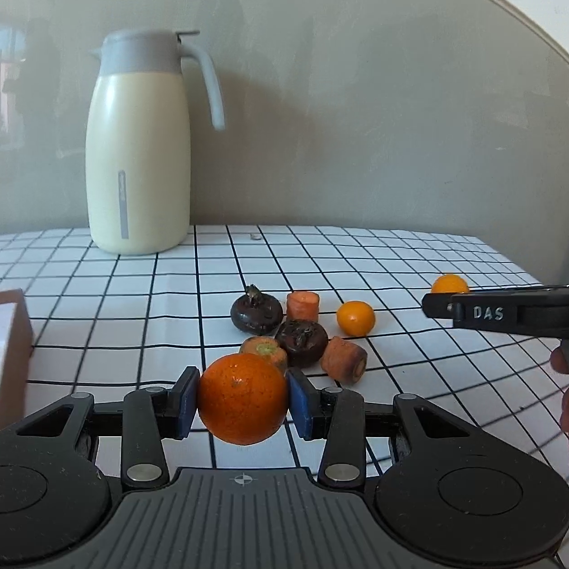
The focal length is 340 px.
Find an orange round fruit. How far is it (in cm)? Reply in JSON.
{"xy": [242, 400], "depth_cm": 12.5}
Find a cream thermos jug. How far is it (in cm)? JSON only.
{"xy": [137, 133], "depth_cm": 32.8}
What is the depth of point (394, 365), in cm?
25.8
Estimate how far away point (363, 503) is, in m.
0.051
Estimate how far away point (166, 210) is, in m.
0.387
